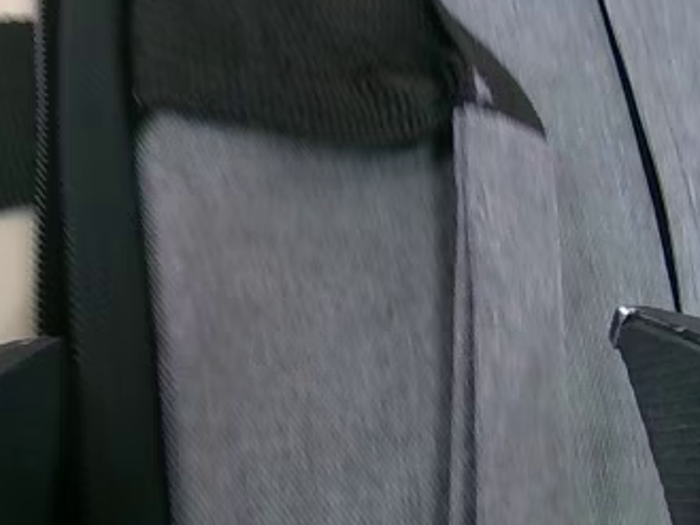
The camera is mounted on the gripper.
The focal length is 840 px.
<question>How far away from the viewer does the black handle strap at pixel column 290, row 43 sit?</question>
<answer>0.127 m</answer>
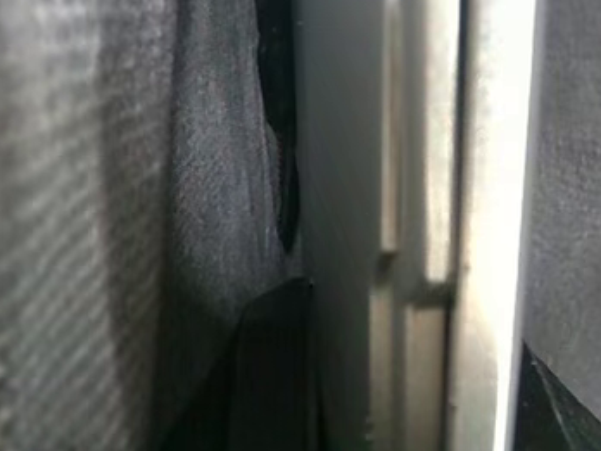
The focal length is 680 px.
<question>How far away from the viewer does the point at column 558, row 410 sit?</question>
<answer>0.067 m</answer>
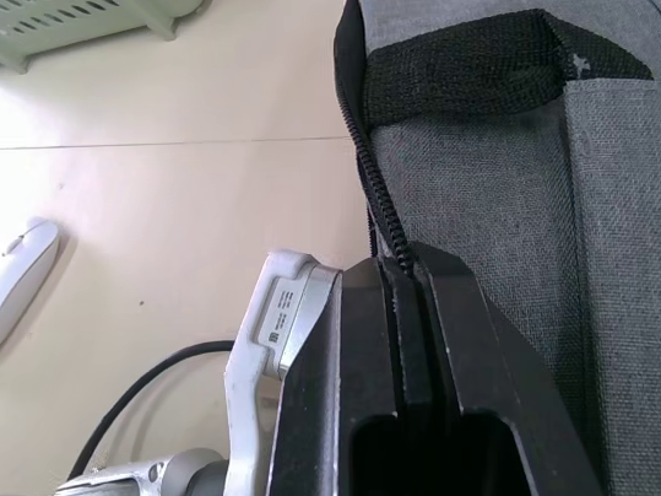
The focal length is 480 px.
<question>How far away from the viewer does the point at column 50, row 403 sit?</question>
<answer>0.293 m</answer>
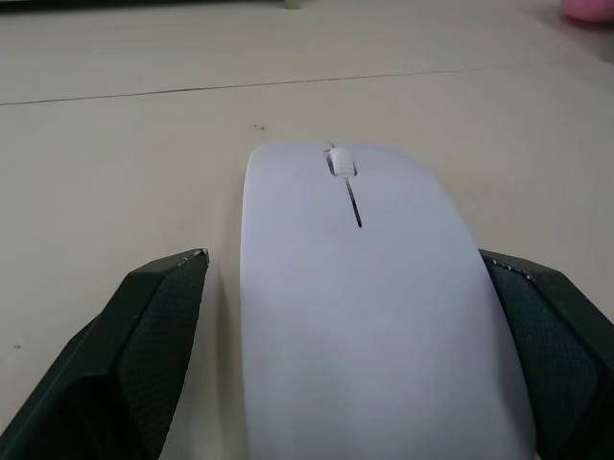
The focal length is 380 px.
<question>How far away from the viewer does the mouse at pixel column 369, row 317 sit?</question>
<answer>0.081 m</answer>
